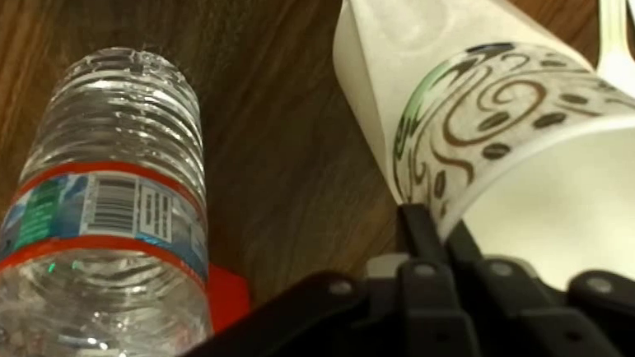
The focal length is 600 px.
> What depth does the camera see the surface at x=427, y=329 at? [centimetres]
9.9 centimetres
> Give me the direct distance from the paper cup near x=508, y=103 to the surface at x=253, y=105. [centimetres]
16.5 centimetres
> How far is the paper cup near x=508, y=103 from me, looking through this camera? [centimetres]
15.6 centimetres
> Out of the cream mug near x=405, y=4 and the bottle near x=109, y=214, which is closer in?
the bottle
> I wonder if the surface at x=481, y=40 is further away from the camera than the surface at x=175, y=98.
no
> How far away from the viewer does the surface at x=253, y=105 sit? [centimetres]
29.9 centimetres
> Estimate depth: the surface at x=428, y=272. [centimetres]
12.6 centimetres
